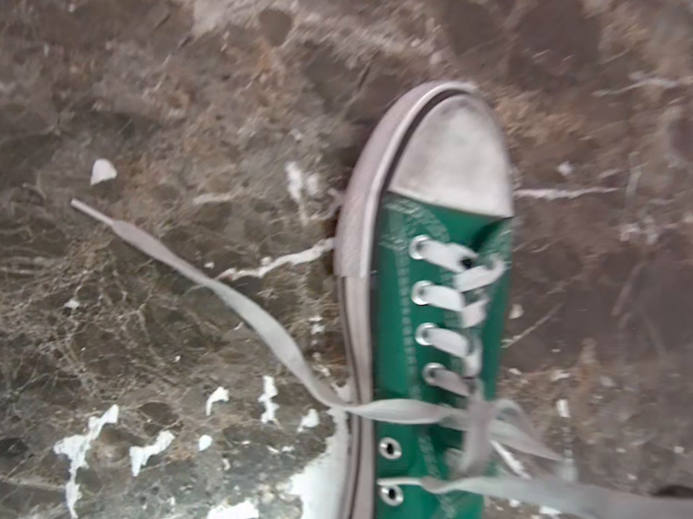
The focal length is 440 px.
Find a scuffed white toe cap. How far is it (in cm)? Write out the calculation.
Pixel: (453, 170)
Edges: (448, 207), (472, 96)
Size in the image = sqrt((472 - 448)^2 + (207 - 96)^2) = 114 px
True size ≈ 4.8 cm
Depth = focal length * true size / size in the image = 440 * 4.8 / 114 = 18.5 cm
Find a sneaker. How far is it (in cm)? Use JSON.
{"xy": [427, 214], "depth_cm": 18.6}
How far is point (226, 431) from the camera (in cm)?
20.1
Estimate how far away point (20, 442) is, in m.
0.173
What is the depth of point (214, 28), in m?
0.196
